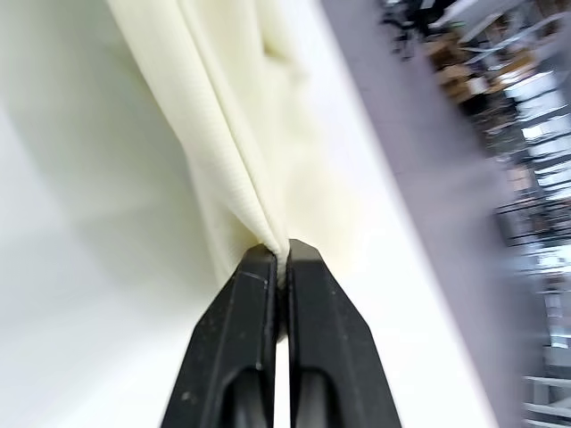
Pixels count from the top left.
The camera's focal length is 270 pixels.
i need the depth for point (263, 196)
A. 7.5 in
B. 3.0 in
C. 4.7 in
B. 3.0 in
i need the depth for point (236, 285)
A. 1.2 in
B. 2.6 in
B. 2.6 in
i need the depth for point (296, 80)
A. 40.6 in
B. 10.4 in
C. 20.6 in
B. 10.4 in
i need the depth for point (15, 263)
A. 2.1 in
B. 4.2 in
B. 4.2 in
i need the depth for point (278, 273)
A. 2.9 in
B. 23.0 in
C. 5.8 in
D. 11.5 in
A. 2.9 in
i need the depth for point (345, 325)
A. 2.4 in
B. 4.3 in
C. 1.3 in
A. 2.4 in
